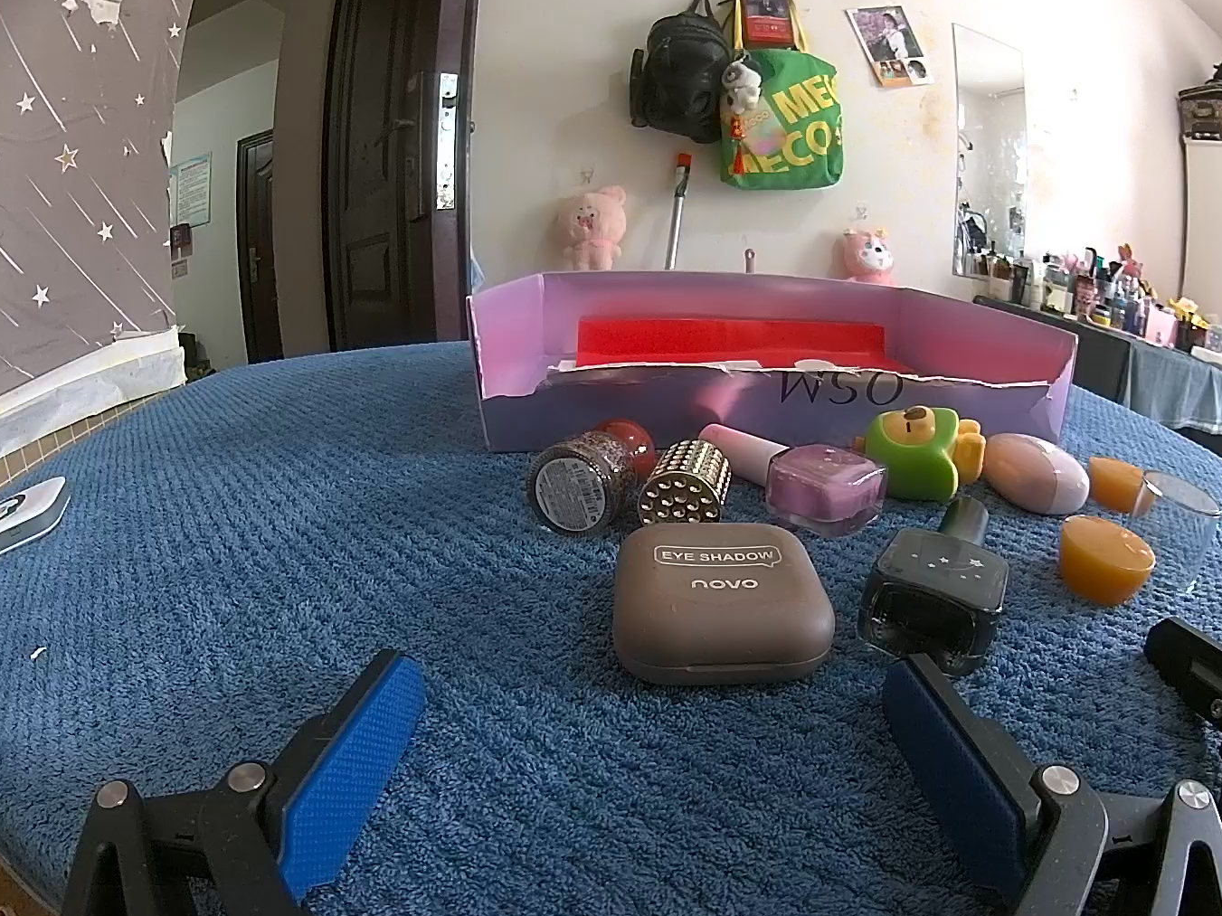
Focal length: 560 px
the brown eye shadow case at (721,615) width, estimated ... 4.7cm
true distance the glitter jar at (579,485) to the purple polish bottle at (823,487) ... 7.7cm
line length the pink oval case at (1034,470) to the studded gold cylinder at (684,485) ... 14.4cm
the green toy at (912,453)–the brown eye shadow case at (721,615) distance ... 11.6cm
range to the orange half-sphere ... 13.0cm
